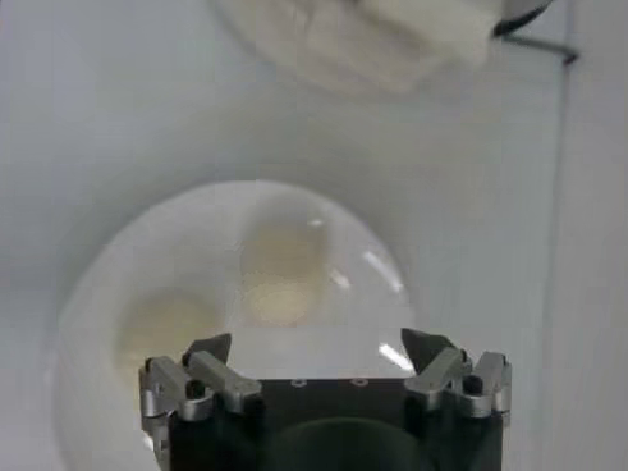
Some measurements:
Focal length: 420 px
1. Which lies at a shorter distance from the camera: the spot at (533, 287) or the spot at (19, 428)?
The spot at (19, 428), it seems.
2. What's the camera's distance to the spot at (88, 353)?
Maybe 30.7 cm.
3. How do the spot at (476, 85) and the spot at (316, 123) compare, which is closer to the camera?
The spot at (316, 123) is nearer the lens.
